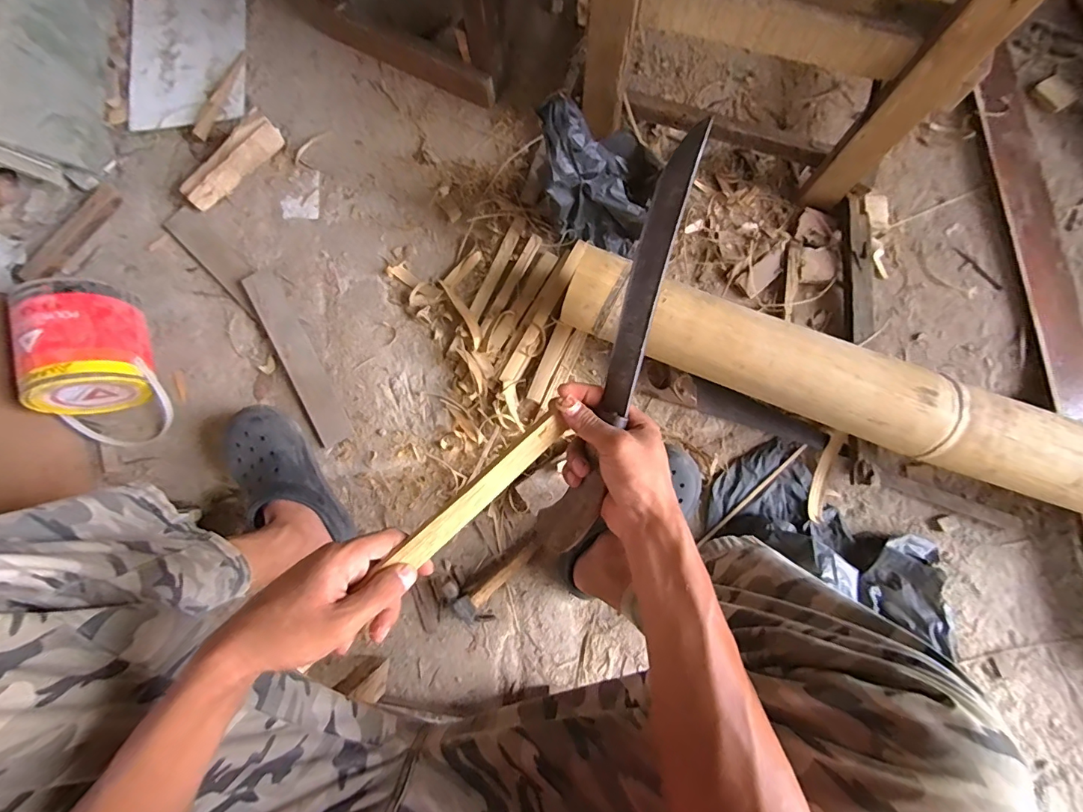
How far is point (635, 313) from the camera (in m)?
0.372
